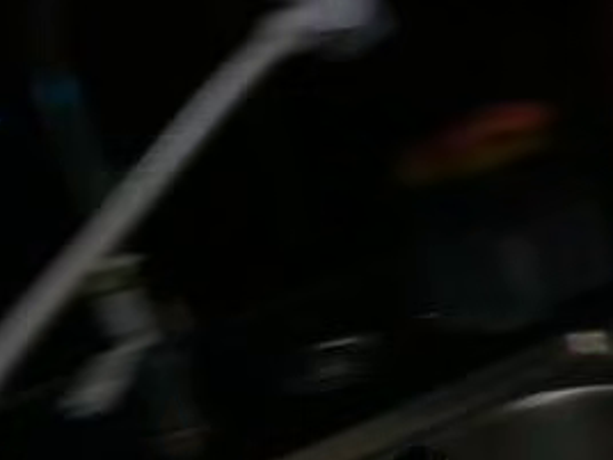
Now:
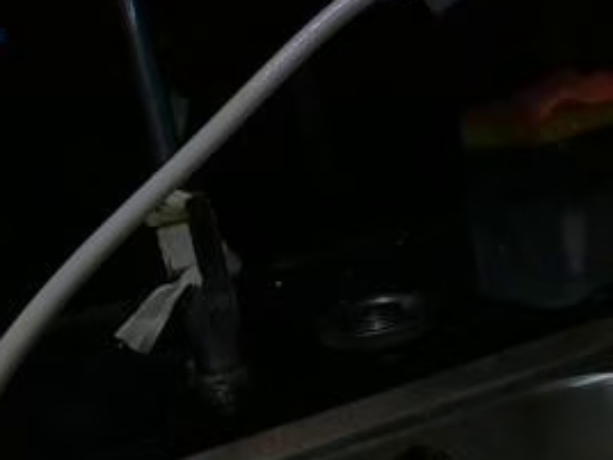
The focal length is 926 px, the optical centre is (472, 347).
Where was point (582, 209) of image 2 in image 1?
[522, 234]
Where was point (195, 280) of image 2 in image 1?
[154, 341]
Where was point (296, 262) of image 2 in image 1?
[251, 313]
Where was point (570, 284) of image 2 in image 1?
[520, 308]
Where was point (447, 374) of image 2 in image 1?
[406, 407]
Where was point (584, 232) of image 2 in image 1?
[527, 255]
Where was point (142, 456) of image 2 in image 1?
out of view
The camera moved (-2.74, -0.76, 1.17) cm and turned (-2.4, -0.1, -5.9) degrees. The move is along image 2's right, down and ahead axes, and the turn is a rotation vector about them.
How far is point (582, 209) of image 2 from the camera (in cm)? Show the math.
In image 1: (522, 234)
Lens distortion: small
With the camera's turn undone = (522, 234) rotated by (2.4, 0.1, 5.9) degrees = (537, 200)
Parallax in x = 537 − 582 = -45 px
Pixels from centre = 537 − 472 = 65 px
Depth = (focal length × move right − pixels from centre × move ahead) ÷ parallax = (926 × (-2.74) − 65 × 1.17) ÷ (-45) = (-2537.24 − 76.05) ÷ (-45) = -2613.29 ÷ (-45) = 58.1 cm
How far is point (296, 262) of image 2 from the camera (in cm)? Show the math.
In image 1: (251, 313)
Lens distortion: small
With the camera's turn undone = (251, 313) rotated by (2.4, 0.1, 5.9) degrees = (259, 252)
Parallax in x = 259 − 296 = -37 px
Pixels from centre = 259 − 472 = -213 px
Depth = (focal length × move right − pixels from centre × move ahead) ÷ parallax = (926 × (-2.74) − (-213) × 1.17) ÷ (-37) = (-2537.24 − (-249.21)) ÷ (-37) = -2288.03 ÷ (-37) = 61.8 cm
